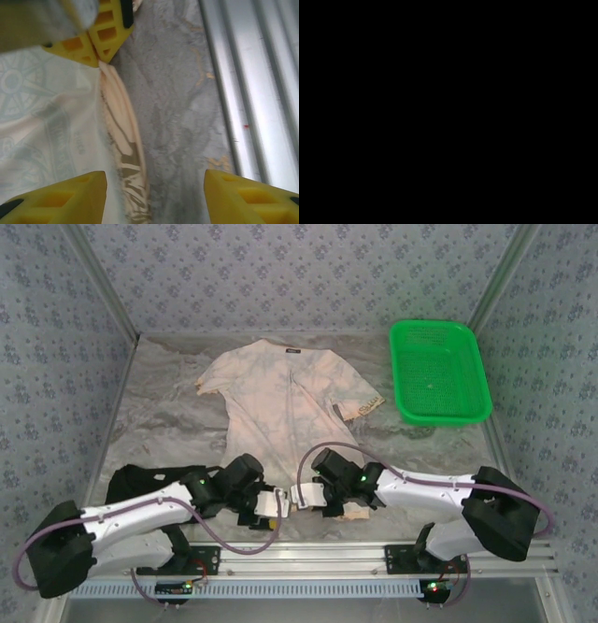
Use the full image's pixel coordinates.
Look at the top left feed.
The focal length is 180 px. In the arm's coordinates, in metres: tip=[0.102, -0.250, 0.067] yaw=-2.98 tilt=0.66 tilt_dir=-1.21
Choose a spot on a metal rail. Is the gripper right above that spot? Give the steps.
Metal rail: pixel (261, 93)
Spot straight below the gripper: (164, 169)
Error right in the image ~ 0.079 m
Error up in the image ~ 0.059 m
Image right, in the arm's axes = (cos(yaw), sin(yaw)) = (cos(-2.98), sin(-2.98)) = (-0.987, -0.161)
Image up, in the arm's axes = (-sin(yaw), cos(yaw)) = (0.161, -0.987)
Move = error right * image right + error up * image up = 0.079 * (-0.987, -0.161) + 0.059 * (0.161, -0.987) = (-0.068, -0.071) m
Goal = tip + move = (0.102, -0.250) + (-0.068, -0.071) = (0.034, -0.321) m
Length of the move = sqrt((-0.068)**2 + (-0.071)**2) = 0.098 m
Lined up (within 0.02 m)? 0.098 >= 0.02, so no
